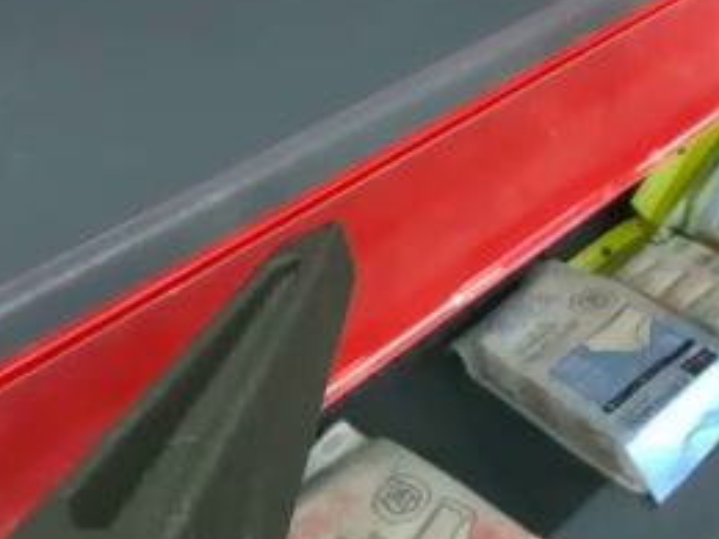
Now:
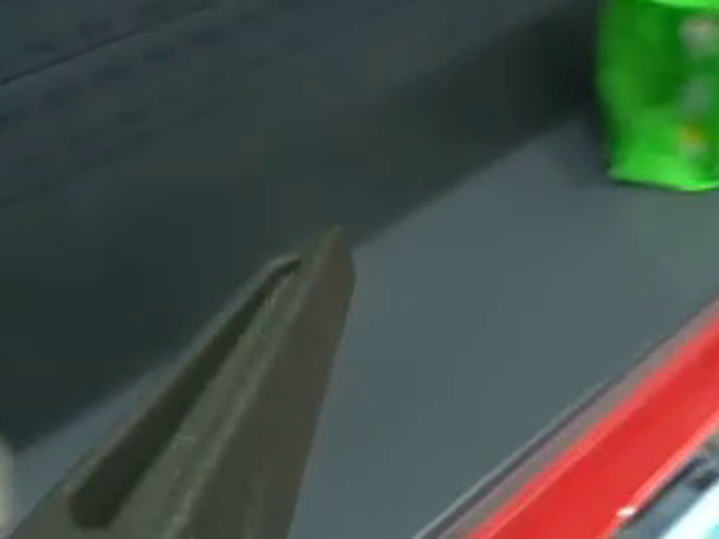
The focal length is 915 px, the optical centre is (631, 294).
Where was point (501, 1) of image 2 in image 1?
out of view
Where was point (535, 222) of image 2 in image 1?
out of view
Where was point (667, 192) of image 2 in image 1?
out of view
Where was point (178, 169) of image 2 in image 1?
out of view
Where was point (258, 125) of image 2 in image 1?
out of view
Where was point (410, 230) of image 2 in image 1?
out of view
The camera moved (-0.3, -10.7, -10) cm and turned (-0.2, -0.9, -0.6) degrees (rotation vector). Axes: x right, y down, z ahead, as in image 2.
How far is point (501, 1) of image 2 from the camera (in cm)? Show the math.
In image 1: out of view, so can't triangulate
Depth by eye ≈ 58.4 cm
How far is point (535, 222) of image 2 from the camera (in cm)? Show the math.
In image 1: out of view, so can't triangulate
Depth by eye ≈ 40.9 cm
